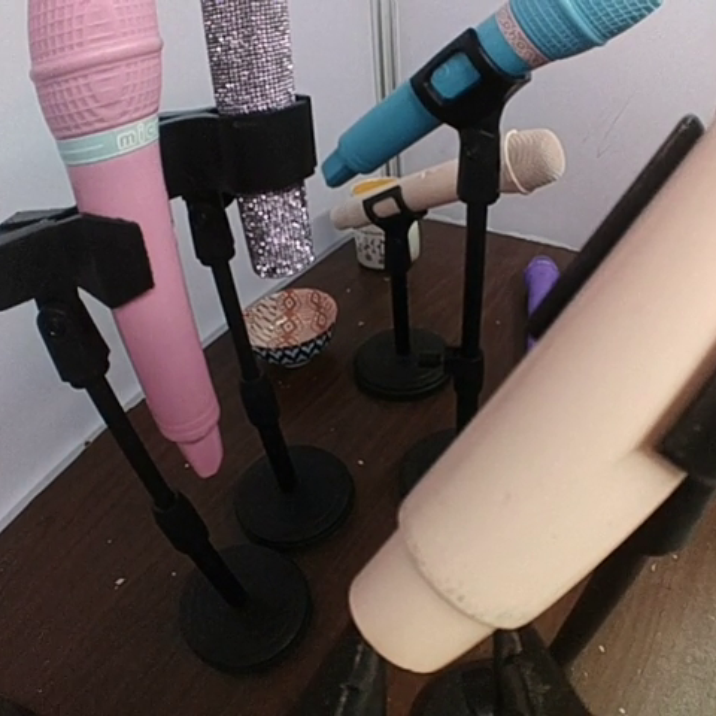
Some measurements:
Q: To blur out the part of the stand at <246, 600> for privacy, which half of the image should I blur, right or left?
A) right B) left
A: B
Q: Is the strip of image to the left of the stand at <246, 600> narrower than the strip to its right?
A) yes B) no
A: A
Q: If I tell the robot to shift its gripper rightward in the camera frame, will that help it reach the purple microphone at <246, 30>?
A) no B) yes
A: A
